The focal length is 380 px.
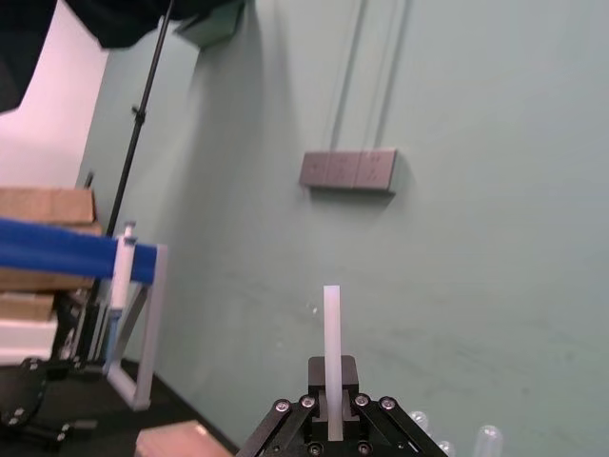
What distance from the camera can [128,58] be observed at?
2.266 metres

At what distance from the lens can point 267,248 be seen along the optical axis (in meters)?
1.034

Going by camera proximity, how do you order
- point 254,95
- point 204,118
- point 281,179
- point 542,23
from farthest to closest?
point 204,118, point 254,95, point 281,179, point 542,23

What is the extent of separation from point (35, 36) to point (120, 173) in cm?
96.7

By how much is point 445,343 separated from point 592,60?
1.713ft

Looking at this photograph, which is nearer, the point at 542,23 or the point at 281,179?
the point at 542,23

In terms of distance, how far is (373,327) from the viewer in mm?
768

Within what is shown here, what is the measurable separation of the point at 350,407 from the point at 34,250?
22.50 inches

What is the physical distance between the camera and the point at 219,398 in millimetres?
1049

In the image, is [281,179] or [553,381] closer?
[553,381]

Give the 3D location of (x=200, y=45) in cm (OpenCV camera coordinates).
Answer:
(-44.8, -78.7, 154.6)

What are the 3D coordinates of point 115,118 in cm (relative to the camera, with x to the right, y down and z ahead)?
(-115.2, -69.4, 222.4)

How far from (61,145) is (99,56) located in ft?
2.155

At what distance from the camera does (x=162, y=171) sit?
1.589 meters

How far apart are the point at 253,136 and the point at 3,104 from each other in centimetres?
71.2

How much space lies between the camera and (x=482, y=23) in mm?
733

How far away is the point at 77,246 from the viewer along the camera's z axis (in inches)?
22.92

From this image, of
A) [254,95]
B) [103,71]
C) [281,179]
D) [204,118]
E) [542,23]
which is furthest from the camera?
[103,71]

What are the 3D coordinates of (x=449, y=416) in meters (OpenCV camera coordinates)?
(0.241, 0.311, 0.635)

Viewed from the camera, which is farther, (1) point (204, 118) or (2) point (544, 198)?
(1) point (204, 118)

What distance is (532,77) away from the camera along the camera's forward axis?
652 mm

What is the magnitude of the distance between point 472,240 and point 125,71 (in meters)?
2.351

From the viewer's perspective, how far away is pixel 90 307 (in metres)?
1.149
